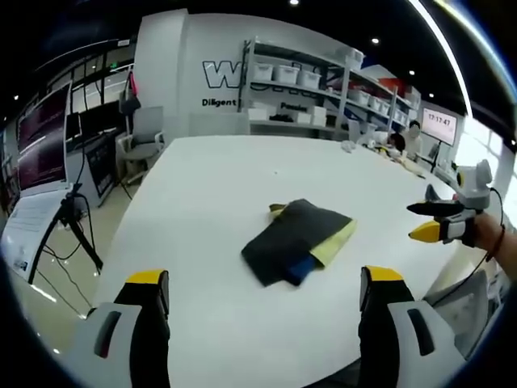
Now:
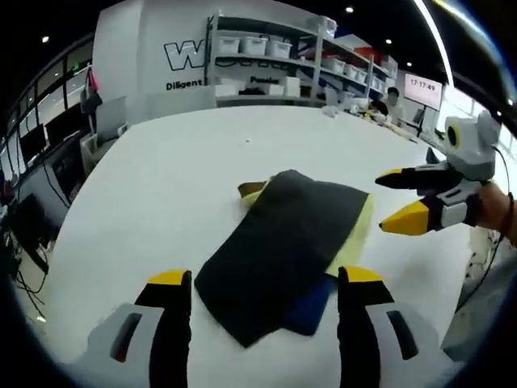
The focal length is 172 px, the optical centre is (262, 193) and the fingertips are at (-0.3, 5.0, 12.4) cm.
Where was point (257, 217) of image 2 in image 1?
[279, 222]
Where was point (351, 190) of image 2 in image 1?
[337, 215]
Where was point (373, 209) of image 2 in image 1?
[355, 229]
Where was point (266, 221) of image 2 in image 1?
[284, 225]
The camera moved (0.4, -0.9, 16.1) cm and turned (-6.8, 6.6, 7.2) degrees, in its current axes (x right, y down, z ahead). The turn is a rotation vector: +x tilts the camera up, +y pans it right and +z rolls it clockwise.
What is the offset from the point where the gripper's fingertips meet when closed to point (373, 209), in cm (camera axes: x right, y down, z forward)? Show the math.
Same point in image 1: (355, 229)
Lens distortion: large, but it mostly cancels out here
Without the rotation = (355, 229) rotated by (6.8, -6.6, -7.2) degrees = (332, 197)
Disparity in x = 332 - 373 = -41 px
Pixels from centre = 332 - 262 = 70 px
Depth = (focal length · move right - pixels from centre · move ahead) / disparity = (172 · 0.4 - 70 · 16.1) / (-41) = (68.8 - 1127) / (-41) = -1058.2 / (-41) = 25.8 cm
Right of the camera ≈ 19.8 cm
Down from the camera ≈ 2.9 cm
Offset = (right, down, depth) - fingertips = (19.8, 2.9, 25.8) - (-0.3, 5.0, 12.4) = (20.1, -2.1, 13.4) cm
Would the fingertips close on that exact spot? no
